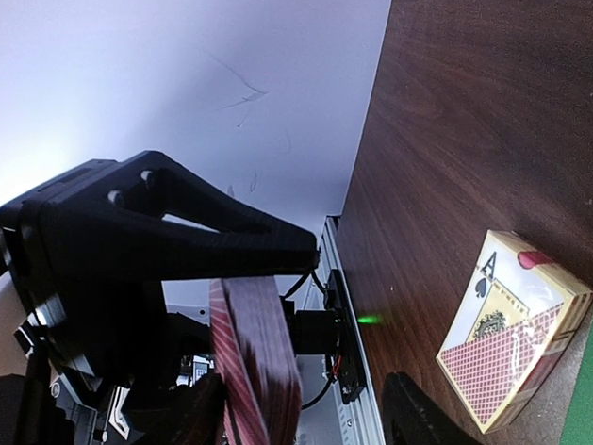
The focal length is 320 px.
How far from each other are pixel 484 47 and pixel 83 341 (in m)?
0.269

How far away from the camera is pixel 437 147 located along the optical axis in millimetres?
234

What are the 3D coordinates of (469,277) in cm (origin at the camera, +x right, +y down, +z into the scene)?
(11.4, 3.7, 18.8)

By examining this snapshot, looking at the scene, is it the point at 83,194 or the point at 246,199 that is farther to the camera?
the point at 246,199

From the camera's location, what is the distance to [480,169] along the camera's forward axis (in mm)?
182

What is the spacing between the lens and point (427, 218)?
248mm

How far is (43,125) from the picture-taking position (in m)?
0.425

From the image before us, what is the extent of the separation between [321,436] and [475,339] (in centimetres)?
44.7

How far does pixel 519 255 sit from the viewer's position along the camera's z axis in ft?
0.408

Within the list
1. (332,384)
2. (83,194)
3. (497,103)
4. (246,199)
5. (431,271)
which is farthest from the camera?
(246,199)

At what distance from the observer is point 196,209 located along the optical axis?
11.3cm

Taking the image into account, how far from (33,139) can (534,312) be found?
0.699 m

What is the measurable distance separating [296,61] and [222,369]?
16.40 inches

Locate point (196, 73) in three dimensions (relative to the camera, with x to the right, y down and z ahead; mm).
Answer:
(-144, -214, 411)

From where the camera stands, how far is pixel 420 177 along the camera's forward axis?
262 millimetres

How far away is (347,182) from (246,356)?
492mm

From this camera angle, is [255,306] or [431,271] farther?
[431,271]

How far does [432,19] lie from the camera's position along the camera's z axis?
230 mm

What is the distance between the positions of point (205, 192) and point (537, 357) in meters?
0.154

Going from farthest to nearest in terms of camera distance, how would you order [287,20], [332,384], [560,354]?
[332,384]
[287,20]
[560,354]

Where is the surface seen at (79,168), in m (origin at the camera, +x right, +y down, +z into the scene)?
(-0.087, -0.022, 0.107)

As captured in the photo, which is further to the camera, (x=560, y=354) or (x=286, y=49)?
(x=286, y=49)

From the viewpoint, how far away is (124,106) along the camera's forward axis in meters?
0.427
